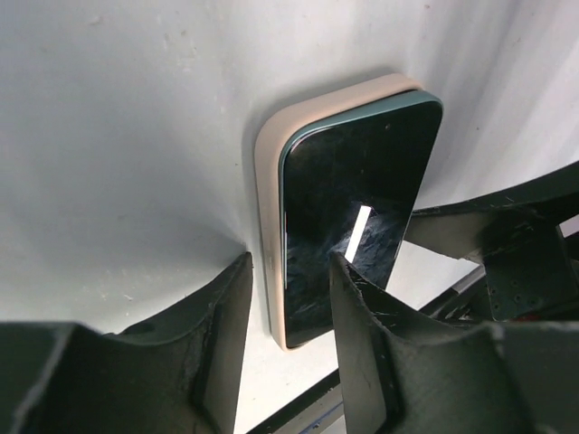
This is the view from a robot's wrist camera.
Tell me which of the beige phone case located at column 268, row 226 and the point at column 328, row 139 is more distant from the lens.
Options: the beige phone case located at column 268, row 226 | the point at column 328, row 139
Answer: the beige phone case located at column 268, row 226
What is the depth value of the point at column 138, row 74?
Options: 6.6 in | 3.3 in
Answer: 3.3 in
Please report the distance between the lens and the point at column 446, row 36.
Options: 10.7 in | 3.2 in | 1.8 in | 5.9 in
Answer: 5.9 in
Please tell me the depth of the point at column 261, row 202 as seen from the camera.
Options: 2.6 in | 5.2 in
Answer: 5.2 in
What depth does the camera see the point at column 29, row 39 at?
Options: 1.6 in | 2.7 in
Answer: 2.7 in
Is the distance from the camera to the point at column 529, row 37 smaller than the distance from the camera to the point at column 338, row 391?
Options: Yes | No
Answer: Yes
